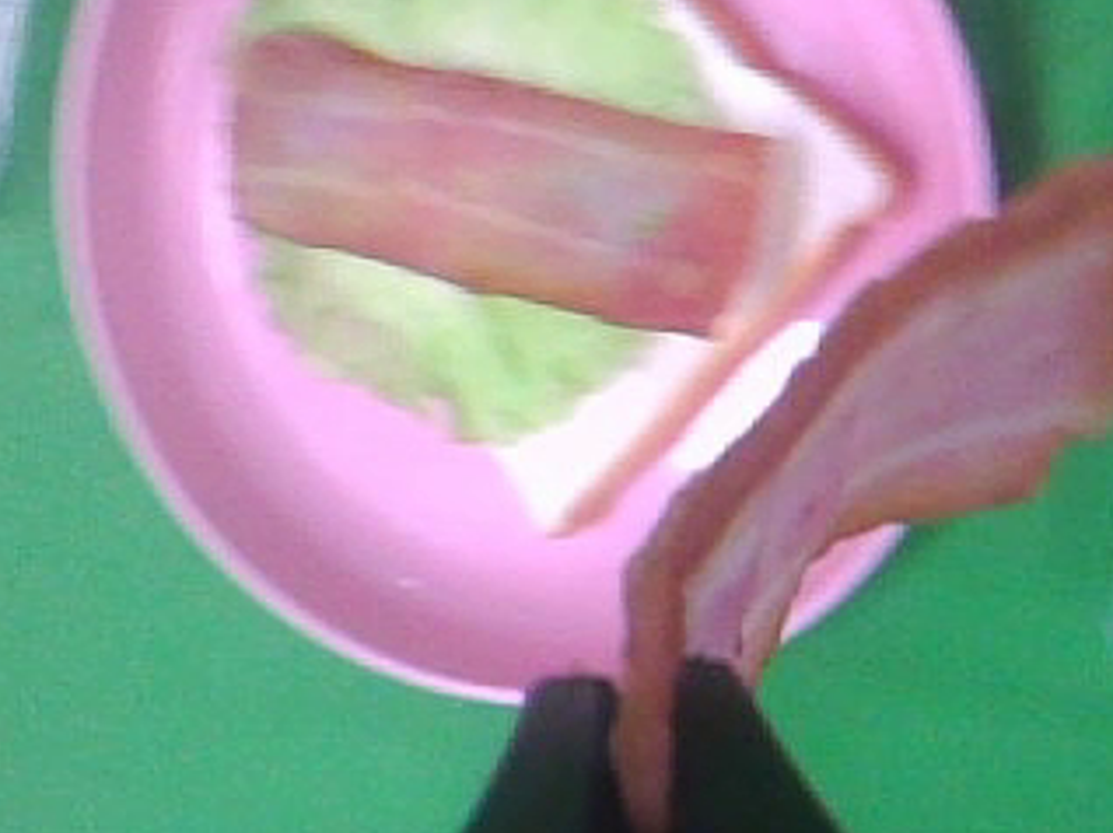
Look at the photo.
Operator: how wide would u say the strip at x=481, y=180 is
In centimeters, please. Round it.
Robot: 4 centimeters
